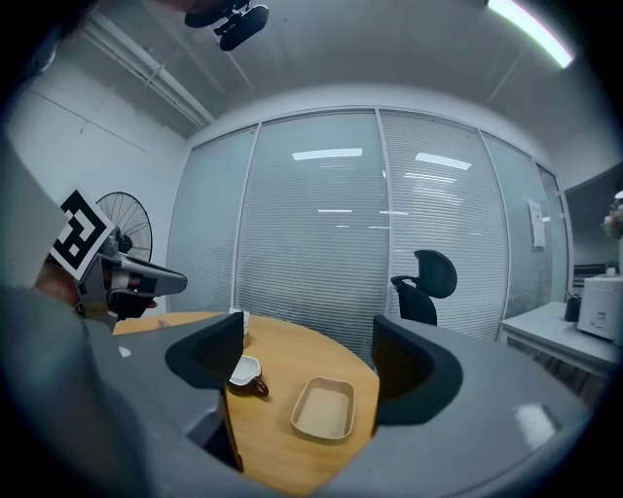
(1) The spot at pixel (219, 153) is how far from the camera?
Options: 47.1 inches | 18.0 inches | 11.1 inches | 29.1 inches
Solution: 47.1 inches
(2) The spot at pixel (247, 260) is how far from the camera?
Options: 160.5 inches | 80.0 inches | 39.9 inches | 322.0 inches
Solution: 39.9 inches
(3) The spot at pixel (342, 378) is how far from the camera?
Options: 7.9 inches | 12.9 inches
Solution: 12.9 inches
